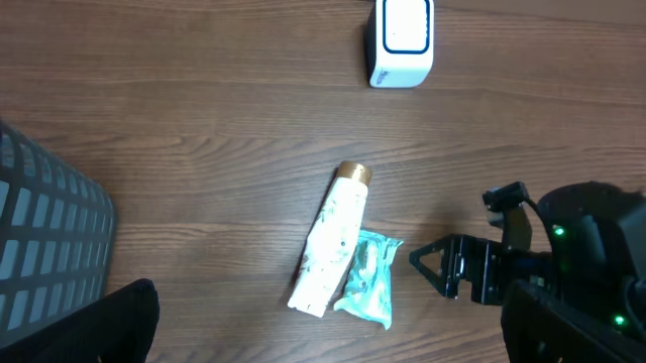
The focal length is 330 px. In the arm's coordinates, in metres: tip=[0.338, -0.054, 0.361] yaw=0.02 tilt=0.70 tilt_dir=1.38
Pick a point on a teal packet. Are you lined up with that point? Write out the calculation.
Teal packet: at (364, 300)
Spot straight below the gripper: (275, 265)
Gap right in the image ≈ 0.116 m
Gap up in the image ≈ -0.043 m
Image right, in the arm's axes = (cos(yaw), sin(yaw)) = (cos(0.02), sin(0.02)) = (1.000, 0.020)
Image up, in the arm's axes = (-sin(yaw), cos(yaw)) = (-0.020, 1.000)
Move = gap right × image right + gap up × image up = 0.116 × (1.000, 0.020) + (-0.043) × (-0.020, 1.000) = (0.117, -0.041) m
New position = tip + move = (0.338, -0.054) + (0.117, -0.041) = (0.455, -0.095) m
Length of the move = √(0.117² + (-0.041)²) = 0.124 m
Lined up (within 0.02 m)? 0.124 ≥ 0.02, so no
